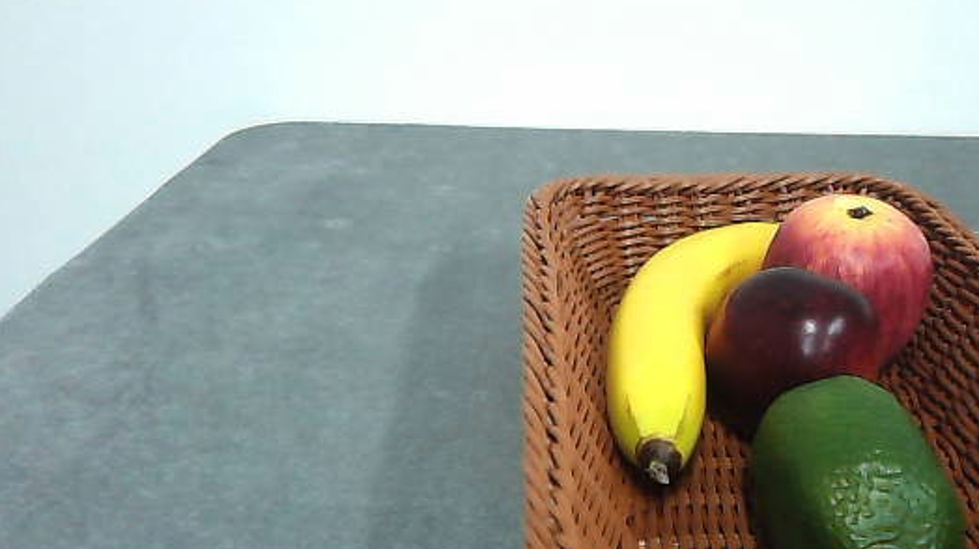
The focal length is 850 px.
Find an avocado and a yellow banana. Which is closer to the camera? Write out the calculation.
Avocado: pixel (858, 514), depth ~ 23.9 cm
Yellow banana: pixel (656, 378), depth ~ 29.8 cm
Depths: 23.9 < 29.8
Closer to the camera: avocado
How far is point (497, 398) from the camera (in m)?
0.374
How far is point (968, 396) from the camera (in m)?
0.329
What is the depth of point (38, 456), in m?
0.334
